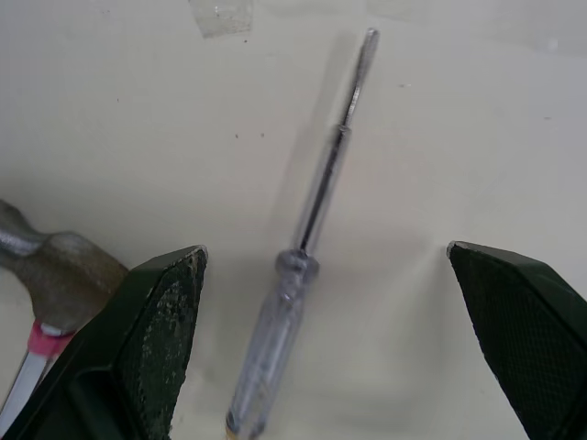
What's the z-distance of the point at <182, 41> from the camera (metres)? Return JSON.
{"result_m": 0.102}
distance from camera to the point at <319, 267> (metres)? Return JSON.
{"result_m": 0.106}
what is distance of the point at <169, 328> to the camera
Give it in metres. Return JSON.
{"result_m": 0.074}
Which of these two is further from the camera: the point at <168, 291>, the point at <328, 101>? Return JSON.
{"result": "point at <328, 101>"}
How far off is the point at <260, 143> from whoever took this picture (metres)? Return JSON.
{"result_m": 0.106}
